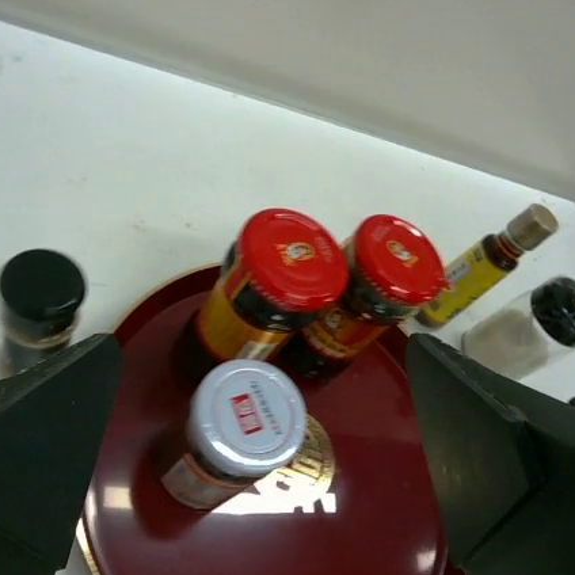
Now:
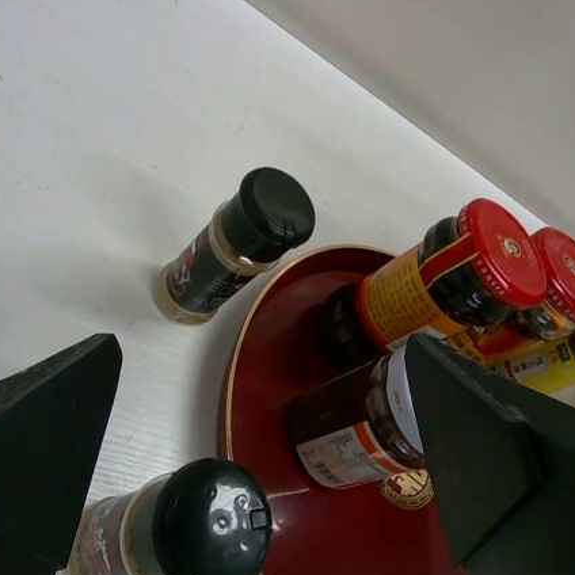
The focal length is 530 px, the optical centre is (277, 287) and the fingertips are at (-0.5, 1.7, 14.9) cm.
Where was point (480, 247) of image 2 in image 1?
[253, 266]
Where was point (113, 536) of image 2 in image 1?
out of view
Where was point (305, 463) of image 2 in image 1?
[170, 491]
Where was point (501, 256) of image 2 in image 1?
[281, 267]
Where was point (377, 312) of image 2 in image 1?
[210, 336]
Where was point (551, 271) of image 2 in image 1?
[370, 263]
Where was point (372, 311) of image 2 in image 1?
[207, 336]
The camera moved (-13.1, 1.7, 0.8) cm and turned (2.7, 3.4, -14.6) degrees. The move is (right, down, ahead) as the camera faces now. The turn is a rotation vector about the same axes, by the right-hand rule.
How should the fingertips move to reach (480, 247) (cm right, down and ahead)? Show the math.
Match in image 1: (253, 266)
Lens distortion: small
With the camera's turn undone = (253, 266) rotated by (-2.7, -3.4, 14.6) degrees = (225, 281)
Shift in x = 225 - 480 = -255 px
Pixels from centre = 225 - 277 = -52 px
Depth = (focal length × move right - pixels from centre × move ahead) / shift = (530 × (-13.1) - (-52) × 0.8) / (-255) = (-6943 - (-41.6)) / (-255) = -6901.4 / (-255) = 27.1 cm
Right of the camera = (x - centre x) × depth / focal length = (480 - 277) × 27.1 / 530 = 10.4 cm
Down from the camera = (y - centre y) × depth / focal length = (247 - 287) × 27.1 / 530 = -2.0 cm
Offset = (right, down, depth) - fingertips = (10.4, -2.0, 27.1) - (-0.5, 1.7, 14.9) = (10.9, -3.7, 12.2) cm
Between the fingers? no
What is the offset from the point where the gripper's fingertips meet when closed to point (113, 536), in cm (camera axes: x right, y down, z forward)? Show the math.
Match in image 1: out of view, so can't triangulate
Estimated depth ≈ 18.4 cm
Right of the camera = (x - centre x) × depth / focal length = (113 - 277) × 18.4 / 530 = -5.7 cm
Down from the camera = (y - centre y) × depth / focal length = (536 - 287) × 18.4 / 530 = 8.6 cm
Offset = (right, down, depth) - fingertips = (-5.7, 8.6, 18.4) - (-0.5, 1.7, 14.9) = (-5.2, 6.9, 3.5) cm
Between the fingers? no
